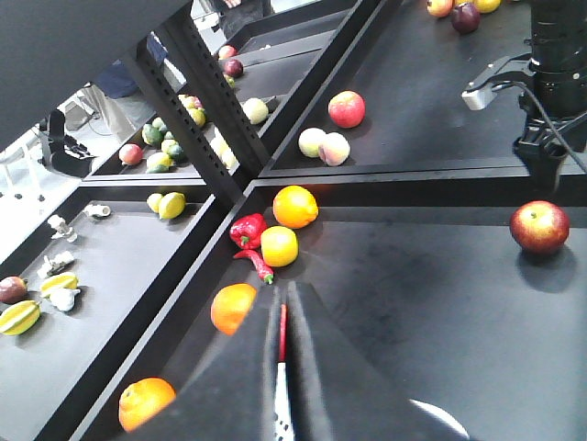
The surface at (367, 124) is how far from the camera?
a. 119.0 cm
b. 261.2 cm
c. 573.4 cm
a.

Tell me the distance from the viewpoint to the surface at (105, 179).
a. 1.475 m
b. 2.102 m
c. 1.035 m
a.

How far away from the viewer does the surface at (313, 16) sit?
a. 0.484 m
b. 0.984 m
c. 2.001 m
c.

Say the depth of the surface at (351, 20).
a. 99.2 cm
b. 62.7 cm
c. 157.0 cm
c.

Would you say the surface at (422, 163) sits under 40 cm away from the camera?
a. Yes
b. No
b.

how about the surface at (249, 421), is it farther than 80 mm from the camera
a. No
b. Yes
a.

